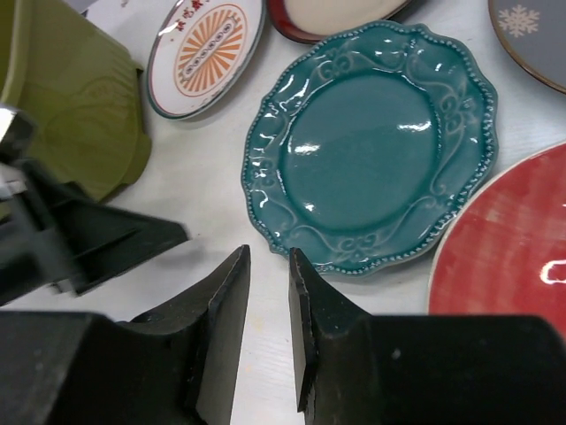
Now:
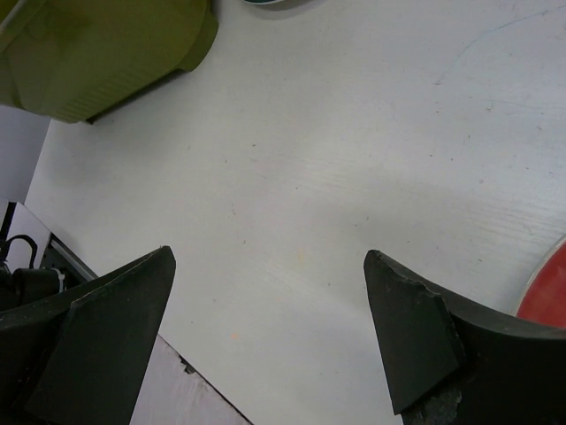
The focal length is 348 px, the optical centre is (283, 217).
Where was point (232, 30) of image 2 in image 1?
[163, 143]
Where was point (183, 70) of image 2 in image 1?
[127, 183]
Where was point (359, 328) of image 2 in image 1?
hidden
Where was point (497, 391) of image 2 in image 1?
on the gripper
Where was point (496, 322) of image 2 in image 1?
on the gripper
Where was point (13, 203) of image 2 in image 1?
out of view
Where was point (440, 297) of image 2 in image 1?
on the gripper
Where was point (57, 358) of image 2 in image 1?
on the gripper
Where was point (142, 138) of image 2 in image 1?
hidden
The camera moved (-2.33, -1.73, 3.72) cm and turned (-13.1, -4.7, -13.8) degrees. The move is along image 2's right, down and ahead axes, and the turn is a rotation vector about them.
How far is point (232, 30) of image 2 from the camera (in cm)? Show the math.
In image 1: (163, 143)
Lens distortion: small
Corrected for the turn = (163, 143) rotated by (13.1, 4.7, 13.8) degrees = (217, 32)
Parallax in x = 217 - 232 = -15 px
Pixels from centre = 217 - 283 = -66 px
Depth = (focal length * move right - pixels from centre * move ahead) / parallax = (348 * (-2.33) - (-66) * 3.72) / (-15) = (-810.84 - (-245.52)) / (-15) = -565.32 / (-15) = 37.7 cm
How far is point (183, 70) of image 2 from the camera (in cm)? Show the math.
In image 1: (127, 183)
Lens distortion: small
Corrected for the turn = (127, 183) rotated by (13.1, 4.7, 13.8) degrees = (174, 68)
Parallax in x = 174 - 183 = -9 px, too small to triangulate
Depth by eye: about 43.0 cm
